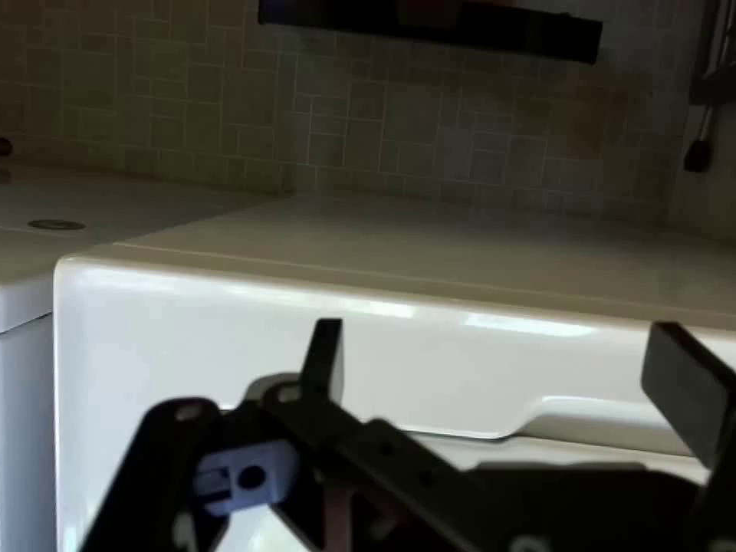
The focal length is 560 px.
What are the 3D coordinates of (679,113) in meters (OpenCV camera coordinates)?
(0.619, -0.324, 1.099)

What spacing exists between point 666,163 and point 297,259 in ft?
3.382

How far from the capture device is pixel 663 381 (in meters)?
0.147

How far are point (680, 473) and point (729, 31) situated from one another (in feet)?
2.934

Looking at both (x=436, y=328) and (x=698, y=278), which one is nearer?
(x=436, y=328)

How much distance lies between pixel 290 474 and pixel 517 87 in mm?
1134

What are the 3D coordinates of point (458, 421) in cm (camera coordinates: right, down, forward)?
(5.1, 8.2, 31.6)

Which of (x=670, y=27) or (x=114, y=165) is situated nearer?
(x=670, y=27)

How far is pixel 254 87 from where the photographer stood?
1170 millimetres

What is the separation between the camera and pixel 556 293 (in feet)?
1.099

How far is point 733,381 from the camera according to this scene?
0.123 metres

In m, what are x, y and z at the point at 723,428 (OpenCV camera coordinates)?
(0.079, 0.034, 0.122)

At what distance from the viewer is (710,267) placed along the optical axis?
0.533m

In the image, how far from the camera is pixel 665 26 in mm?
1070

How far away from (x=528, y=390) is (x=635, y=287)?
0.136 m

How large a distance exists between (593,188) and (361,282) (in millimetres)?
974

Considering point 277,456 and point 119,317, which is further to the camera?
point 119,317

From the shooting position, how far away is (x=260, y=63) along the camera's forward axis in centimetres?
116.2

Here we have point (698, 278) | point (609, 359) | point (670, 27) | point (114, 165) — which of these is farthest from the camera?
point (114, 165)

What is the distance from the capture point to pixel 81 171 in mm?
1161

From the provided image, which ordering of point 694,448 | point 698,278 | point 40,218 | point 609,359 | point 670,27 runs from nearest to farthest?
1. point 694,448
2. point 609,359
3. point 698,278
4. point 40,218
5. point 670,27

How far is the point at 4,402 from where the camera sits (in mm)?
382
